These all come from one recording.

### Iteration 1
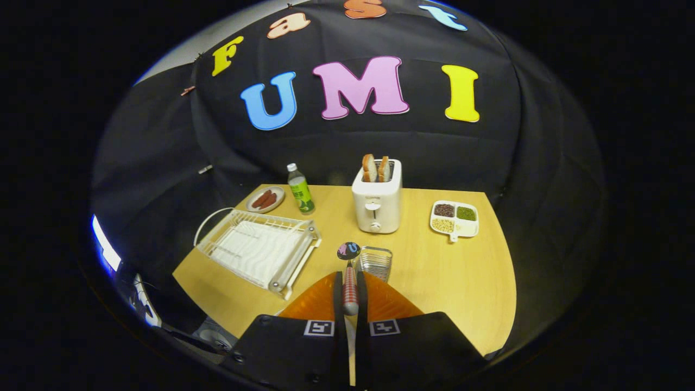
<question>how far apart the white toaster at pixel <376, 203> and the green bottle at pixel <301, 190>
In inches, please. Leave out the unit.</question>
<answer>10.8</answer>

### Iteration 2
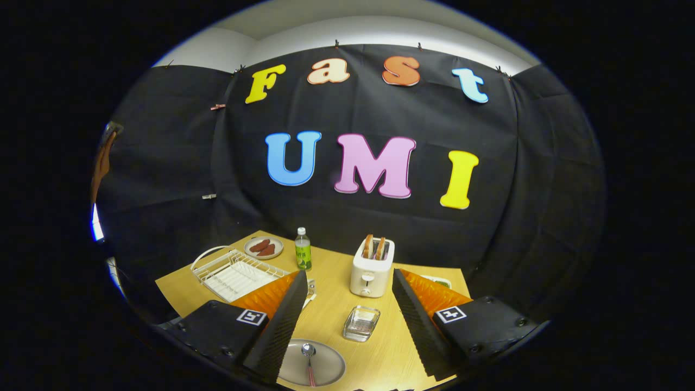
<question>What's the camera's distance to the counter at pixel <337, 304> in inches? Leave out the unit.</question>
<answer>18.6</answer>
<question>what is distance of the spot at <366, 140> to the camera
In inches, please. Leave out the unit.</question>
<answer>29.3</answer>
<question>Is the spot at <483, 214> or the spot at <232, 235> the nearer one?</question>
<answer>spot at <483, 214></answer>
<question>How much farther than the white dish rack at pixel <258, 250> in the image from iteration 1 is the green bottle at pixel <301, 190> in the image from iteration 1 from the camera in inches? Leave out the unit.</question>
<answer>3.5</answer>
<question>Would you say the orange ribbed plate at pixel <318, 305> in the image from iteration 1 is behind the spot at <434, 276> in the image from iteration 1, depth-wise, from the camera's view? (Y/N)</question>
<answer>N.</answer>
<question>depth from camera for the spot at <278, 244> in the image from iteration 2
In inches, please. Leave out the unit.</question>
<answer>31.6</answer>
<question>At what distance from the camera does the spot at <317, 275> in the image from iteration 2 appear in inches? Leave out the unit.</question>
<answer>24.4</answer>
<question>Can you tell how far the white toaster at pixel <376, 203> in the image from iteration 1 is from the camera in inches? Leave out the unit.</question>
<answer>16.7</answer>
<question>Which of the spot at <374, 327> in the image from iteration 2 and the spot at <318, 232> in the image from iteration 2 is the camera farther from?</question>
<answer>spot at <318, 232> in the image from iteration 2</answer>
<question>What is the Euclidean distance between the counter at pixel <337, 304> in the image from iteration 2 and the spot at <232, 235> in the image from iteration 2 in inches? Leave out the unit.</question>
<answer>37.6</answer>
